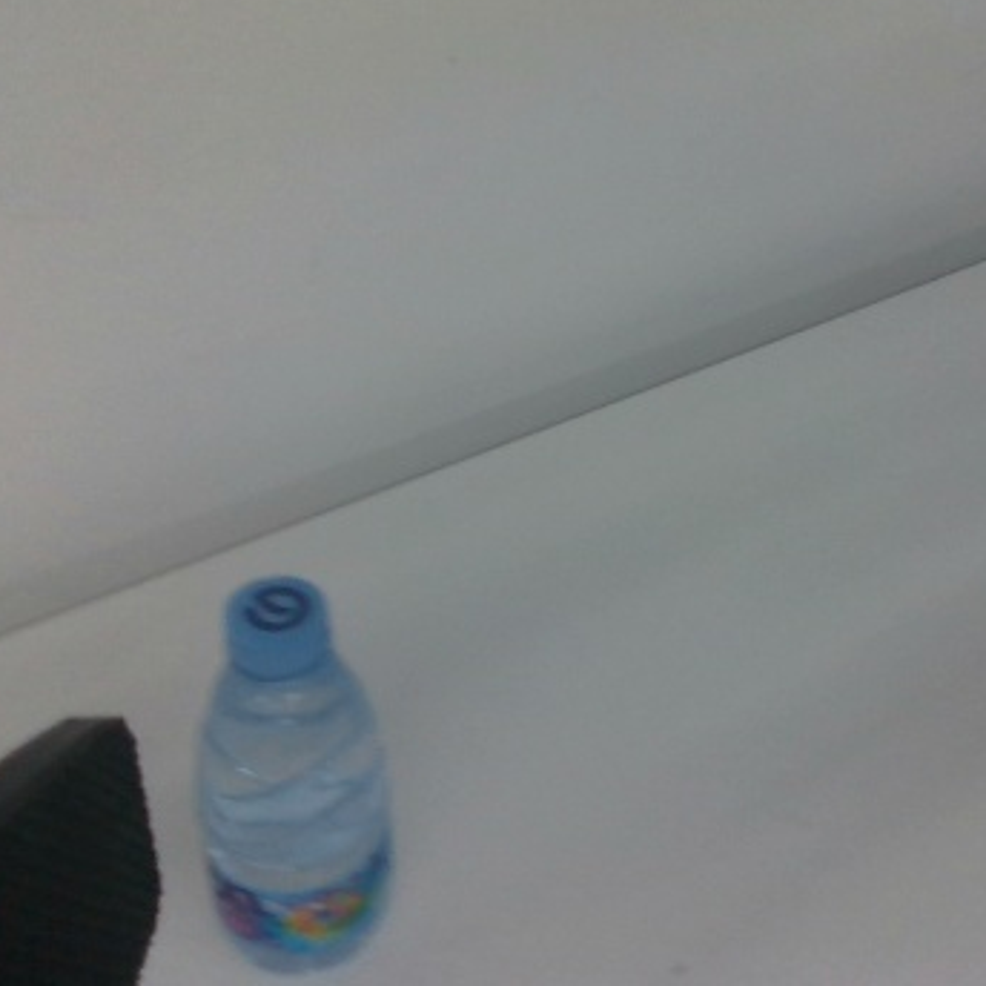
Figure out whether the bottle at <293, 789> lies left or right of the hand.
My answer: left.
